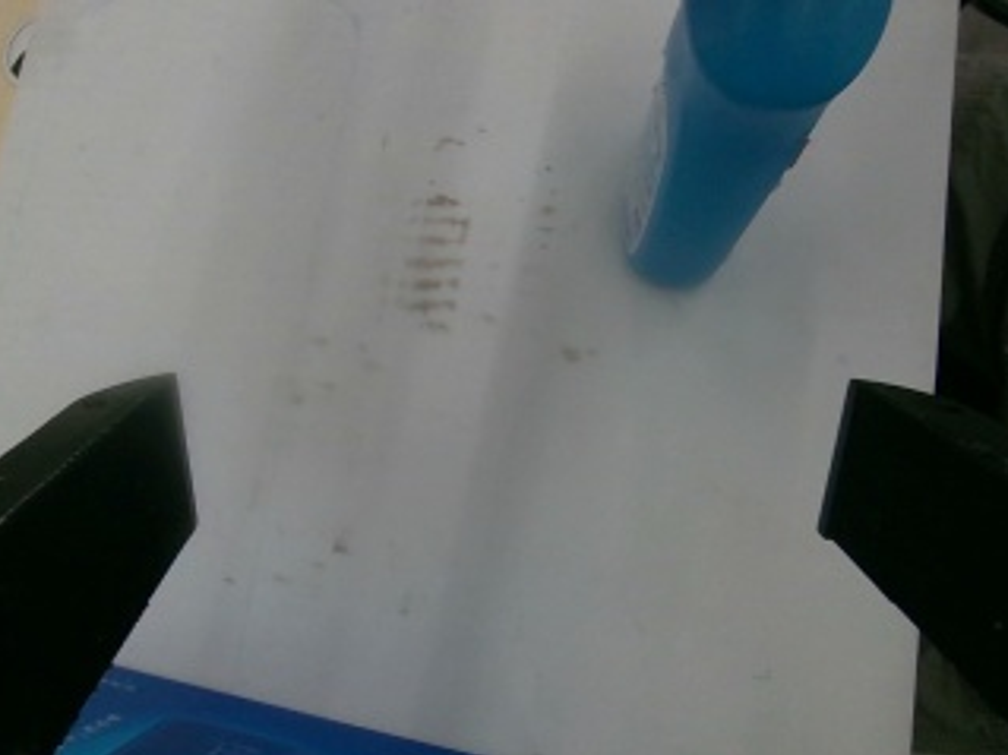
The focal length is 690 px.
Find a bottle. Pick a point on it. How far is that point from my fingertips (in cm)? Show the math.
Where the fingertips would meet: pixel (495, 425), depth ≈ 11.4 cm
Bottle: pixel (728, 131), depth ≈ 19.7 cm
Ahead = object depth − fingertip depth = 19.7 − 11.4 = 8.3 cm
Right of the fingertips ≈ 7.5 cm
Down from the fingertips ≈ -7.9 cm
Distance = √(ahead² + right² + down²) = √(8.3² + 7.5² + (-7.9)²) = 13.7 cm
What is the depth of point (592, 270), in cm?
33.8
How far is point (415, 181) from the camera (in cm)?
35.8
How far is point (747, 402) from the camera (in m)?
0.318
